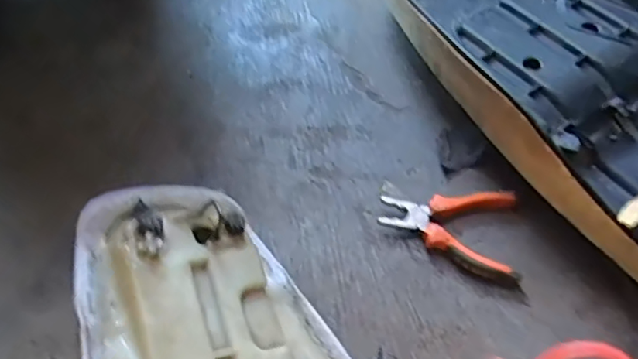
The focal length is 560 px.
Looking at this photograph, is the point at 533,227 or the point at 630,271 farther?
the point at 533,227

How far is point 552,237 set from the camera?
60.5 centimetres

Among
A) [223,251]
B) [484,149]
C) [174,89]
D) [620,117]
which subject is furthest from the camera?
[174,89]

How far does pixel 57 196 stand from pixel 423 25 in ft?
1.528

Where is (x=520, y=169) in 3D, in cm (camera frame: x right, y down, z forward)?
(21.5, -1.1, 59.7)

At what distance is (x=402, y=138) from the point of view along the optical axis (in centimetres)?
68.0

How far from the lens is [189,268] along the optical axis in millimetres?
513

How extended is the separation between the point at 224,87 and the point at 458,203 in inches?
13.24

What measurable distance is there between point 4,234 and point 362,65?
476 mm

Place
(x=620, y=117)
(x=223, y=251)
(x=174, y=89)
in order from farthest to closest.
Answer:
(x=174, y=89), (x=620, y=117), (x=223, y=251)

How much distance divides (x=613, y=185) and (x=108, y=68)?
0.628 metres

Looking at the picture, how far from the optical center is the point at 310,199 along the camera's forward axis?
0.643 m

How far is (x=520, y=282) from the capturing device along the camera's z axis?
58.6 cm

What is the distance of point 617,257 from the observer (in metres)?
0.552

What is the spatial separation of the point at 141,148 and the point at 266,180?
16.6cm

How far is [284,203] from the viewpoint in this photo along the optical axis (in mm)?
641

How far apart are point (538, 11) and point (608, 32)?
0.081m

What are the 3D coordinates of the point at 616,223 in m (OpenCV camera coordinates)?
(0.277, 0.041, 0.521)

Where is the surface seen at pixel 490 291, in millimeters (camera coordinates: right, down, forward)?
(179, 117, 586)

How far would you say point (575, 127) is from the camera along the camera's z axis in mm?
585

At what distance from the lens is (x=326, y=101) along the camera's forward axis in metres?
0.714

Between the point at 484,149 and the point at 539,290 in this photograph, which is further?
the point at 484,149

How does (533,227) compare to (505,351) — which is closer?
(505,351)
